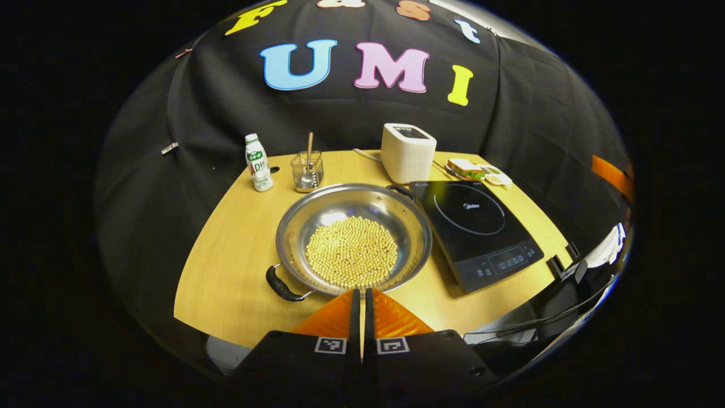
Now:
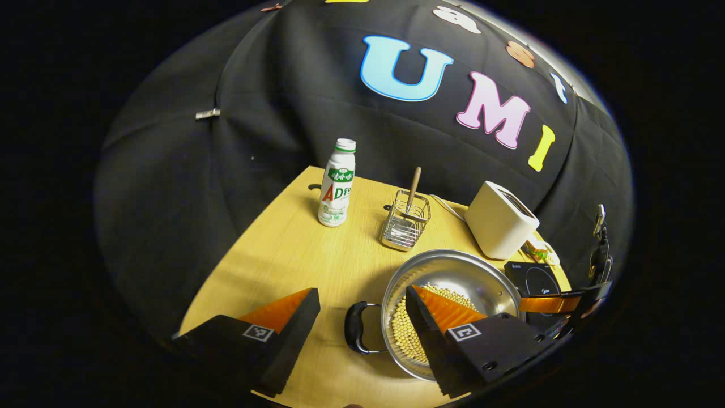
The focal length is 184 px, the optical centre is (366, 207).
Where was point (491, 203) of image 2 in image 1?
[388, 138]
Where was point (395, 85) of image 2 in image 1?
[294, 79]
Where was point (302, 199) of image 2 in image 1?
[247, 182]
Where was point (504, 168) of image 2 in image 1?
[422, 110]
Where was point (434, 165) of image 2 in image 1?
[353, 126]
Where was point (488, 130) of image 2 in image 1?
[389, 84]
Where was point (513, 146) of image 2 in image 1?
[422, 90]
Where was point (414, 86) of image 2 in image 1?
[309, 74]
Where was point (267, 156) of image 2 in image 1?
[223, 163]
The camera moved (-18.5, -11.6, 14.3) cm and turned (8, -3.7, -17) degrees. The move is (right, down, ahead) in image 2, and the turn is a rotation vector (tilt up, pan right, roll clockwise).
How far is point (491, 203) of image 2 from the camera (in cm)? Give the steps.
Match in image 1: (388, 138)
Lens distortion: too large to triangulate
Depth by eye ≈ 43.1 cm
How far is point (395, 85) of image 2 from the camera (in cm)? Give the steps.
Match in image 1: (294, 79)
Lens distortion: too large to triangulate
Depth by eye ≈ 48.9 cm
